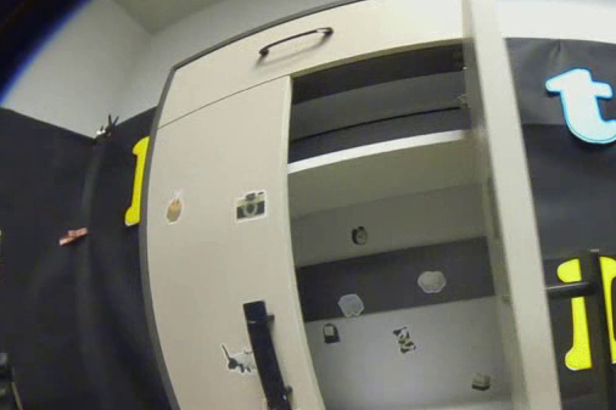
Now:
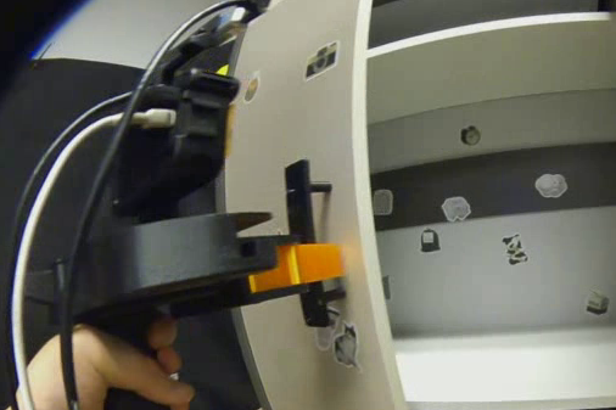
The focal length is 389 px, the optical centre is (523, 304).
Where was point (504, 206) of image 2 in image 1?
[393, 301]
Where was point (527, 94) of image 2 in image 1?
[408, 194]
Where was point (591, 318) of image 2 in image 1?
[476, 394]
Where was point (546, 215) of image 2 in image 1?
[429, 309]
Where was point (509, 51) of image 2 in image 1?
[383, 169]
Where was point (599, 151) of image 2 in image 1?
[471, 247]
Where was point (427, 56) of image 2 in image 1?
[324, 174]
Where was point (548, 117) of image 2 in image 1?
[426, 216]
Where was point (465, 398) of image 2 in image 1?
out of view
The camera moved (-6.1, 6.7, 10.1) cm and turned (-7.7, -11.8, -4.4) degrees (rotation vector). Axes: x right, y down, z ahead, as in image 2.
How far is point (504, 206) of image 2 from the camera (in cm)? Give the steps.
Match in image 1: (393, 301)
Lens distortion: too large to triangulate
Estimated depth ≈ 62.1 cm
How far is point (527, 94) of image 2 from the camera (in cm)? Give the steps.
Match in image 1: (408, 194)
Lens distortion: too large to triangulate
Estimated depth ≈ 57.1 cm
